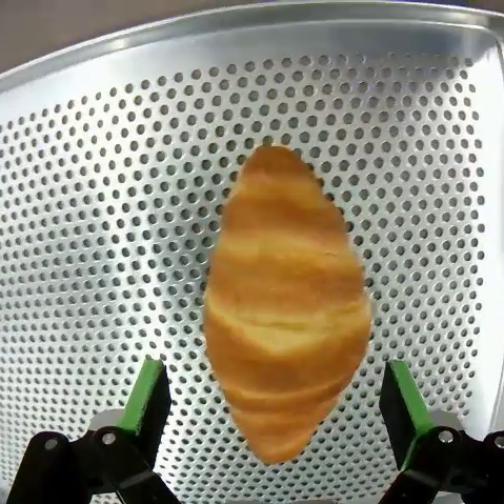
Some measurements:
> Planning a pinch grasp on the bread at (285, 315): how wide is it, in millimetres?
63 mm
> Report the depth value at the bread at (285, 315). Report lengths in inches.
5.1 in.
